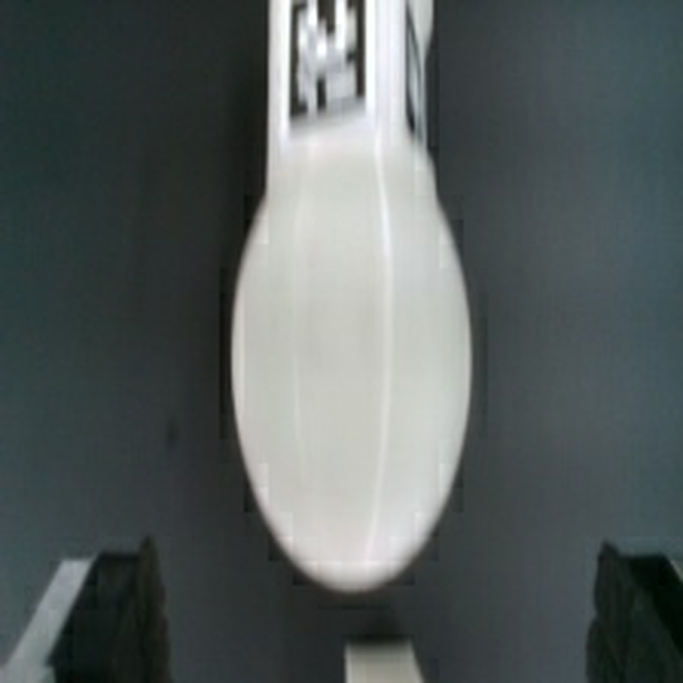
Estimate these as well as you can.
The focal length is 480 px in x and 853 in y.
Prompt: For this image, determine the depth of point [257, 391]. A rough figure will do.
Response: ~0.11 m.

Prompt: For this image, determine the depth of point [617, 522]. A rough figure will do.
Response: ~0.16 m.

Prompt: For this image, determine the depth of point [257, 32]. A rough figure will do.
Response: ~0.16 m.

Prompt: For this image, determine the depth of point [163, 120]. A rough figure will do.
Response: ~0.15 m.

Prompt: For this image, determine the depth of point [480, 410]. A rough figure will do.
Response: ~0.16 m.

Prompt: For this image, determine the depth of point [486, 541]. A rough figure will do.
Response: ~0.16 m.

